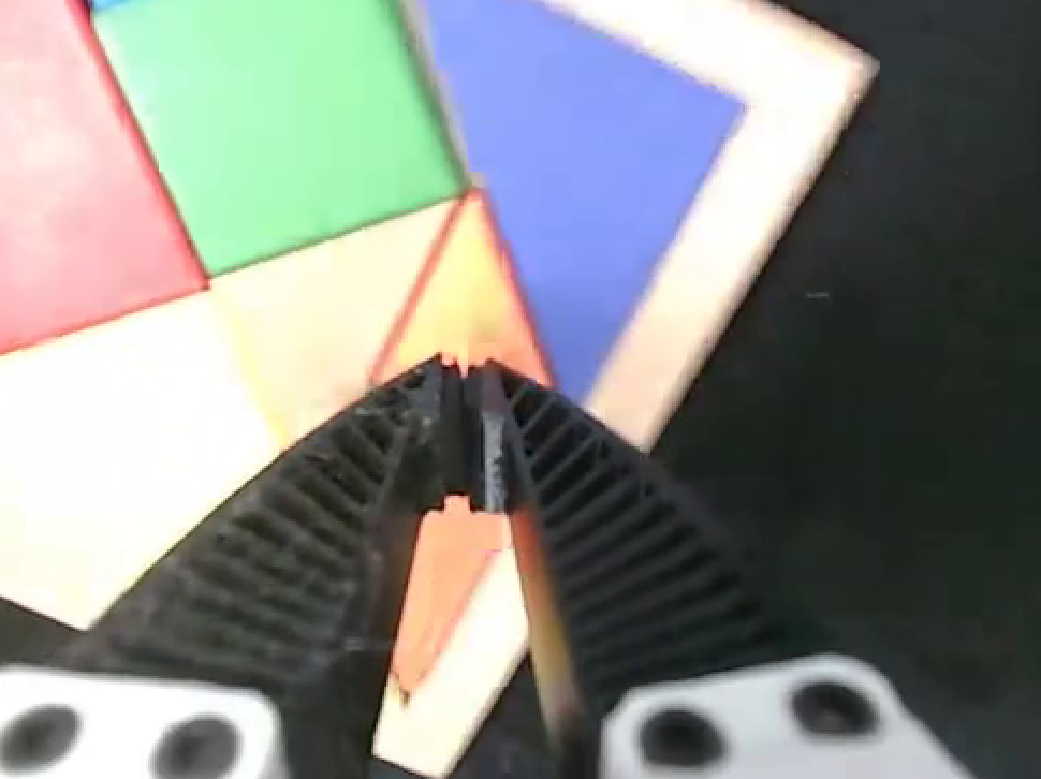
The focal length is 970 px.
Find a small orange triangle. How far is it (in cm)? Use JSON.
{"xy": [466, 312], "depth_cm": 14.2}
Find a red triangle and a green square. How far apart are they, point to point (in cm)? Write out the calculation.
Red triangle: pixel (13, 222), depth ≈ 14.0 cm
Green square: pixel (290, 123), depth ≈ 13.5 cm
Gap in the image plane ≈ 4.3 cm
Depth gap = 14.0 - 13.5 = 0.5 cm
Total distance = √(gap in the image plane² + depth gap²) = √(4.3² + 0.5²) = 4.3 cm
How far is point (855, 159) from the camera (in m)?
0.134
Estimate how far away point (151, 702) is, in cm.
7.5
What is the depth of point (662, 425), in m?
0.146
